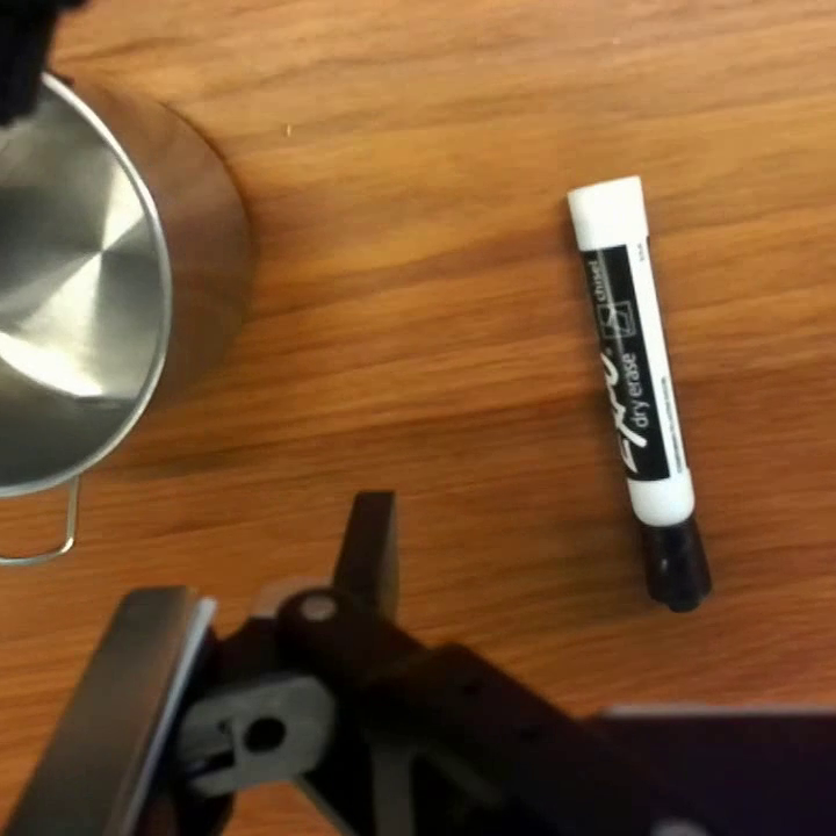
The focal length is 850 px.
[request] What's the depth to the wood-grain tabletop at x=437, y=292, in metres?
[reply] Looks like 0.238 m.
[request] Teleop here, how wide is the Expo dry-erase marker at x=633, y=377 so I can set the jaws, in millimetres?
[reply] Around 17 mm across.
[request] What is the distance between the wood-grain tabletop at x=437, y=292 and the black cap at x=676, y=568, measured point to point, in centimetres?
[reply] roughly 10.2 cm
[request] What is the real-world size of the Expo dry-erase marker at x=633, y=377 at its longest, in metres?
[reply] It's about 0.121 m long.
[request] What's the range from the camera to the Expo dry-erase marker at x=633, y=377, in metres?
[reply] Maybe 0.222 m.
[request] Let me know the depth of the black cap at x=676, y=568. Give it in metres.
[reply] I'd say 0.238 m.
